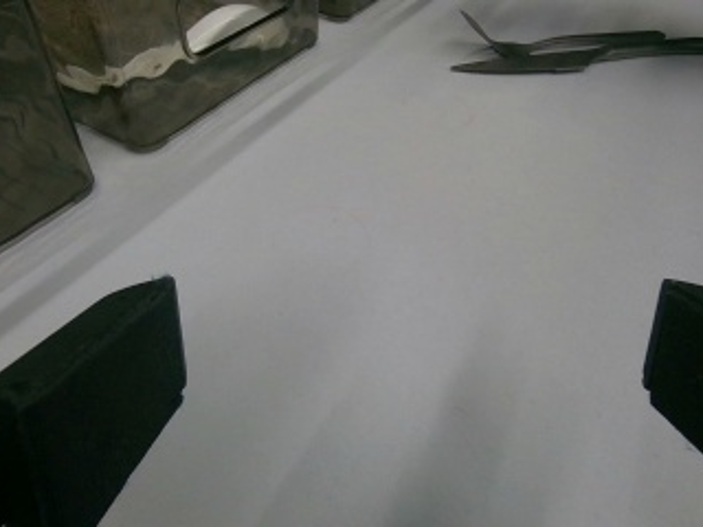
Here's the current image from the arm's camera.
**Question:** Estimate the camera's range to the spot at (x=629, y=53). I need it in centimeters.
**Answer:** About 33.3 cm.

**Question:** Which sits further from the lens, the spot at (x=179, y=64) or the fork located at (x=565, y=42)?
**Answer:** The fork located at (x=565, y=42) lies farther out.

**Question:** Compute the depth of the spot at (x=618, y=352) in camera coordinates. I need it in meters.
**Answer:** It's about 0.169 m away.

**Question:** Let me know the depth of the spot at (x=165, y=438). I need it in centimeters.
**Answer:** Maybe 13.9 cm.

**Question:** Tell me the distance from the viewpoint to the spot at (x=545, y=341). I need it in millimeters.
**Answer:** About 170 mm from the camera.

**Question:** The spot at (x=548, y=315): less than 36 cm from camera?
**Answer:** Yes

